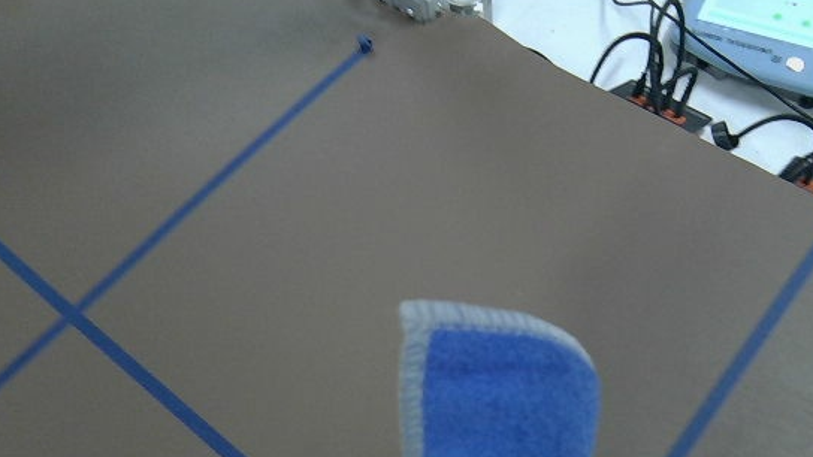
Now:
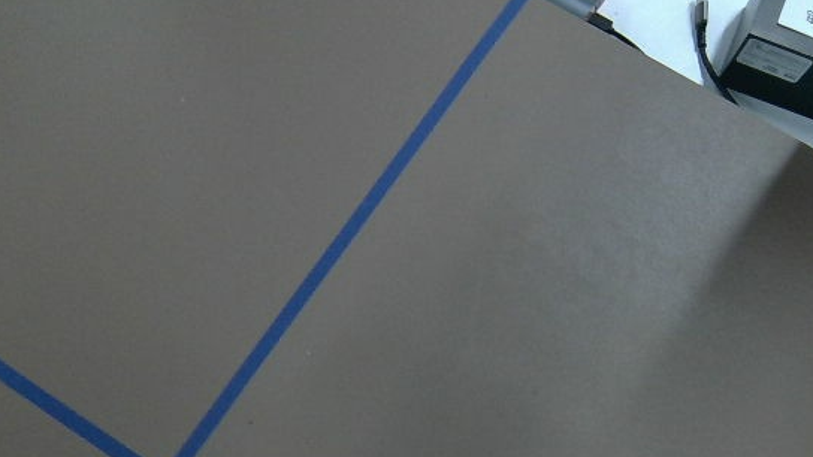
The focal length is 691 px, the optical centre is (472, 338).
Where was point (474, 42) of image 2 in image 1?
[798, 254]
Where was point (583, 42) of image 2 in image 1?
out of view
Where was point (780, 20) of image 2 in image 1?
out of view
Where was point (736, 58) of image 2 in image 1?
out of view
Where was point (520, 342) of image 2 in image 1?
out of view
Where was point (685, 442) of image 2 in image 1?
out of view
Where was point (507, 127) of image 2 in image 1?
out of view
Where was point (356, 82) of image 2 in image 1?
[684, 284]
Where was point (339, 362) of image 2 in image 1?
out of view
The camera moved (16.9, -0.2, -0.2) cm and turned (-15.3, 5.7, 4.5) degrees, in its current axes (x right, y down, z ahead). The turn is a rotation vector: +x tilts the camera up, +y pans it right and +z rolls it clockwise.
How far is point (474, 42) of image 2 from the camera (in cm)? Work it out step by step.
Match in image 1: (798, 254)
Lens distortion: small
Without the rotation = (798, 254) rotated by (15.3, -5.7, -4.5) degrees = (723, 39)
Disparity in x = 723 − 474 = 249 px
Pixels from centre = 723 − 472 = 251 px
Depth = (focal length × move right − pixels from centre × move ahead) / disparity = (691 × 16.9 − 251 × (-0.2)) / 249 = (11677.9 − (-50.2)) / 249 = 11728.1 / 249 = 47.1 cm
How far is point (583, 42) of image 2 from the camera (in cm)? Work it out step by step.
Match in image 1: out of view, so can't triangulate
Depth by eye ≈ 47.0 cm
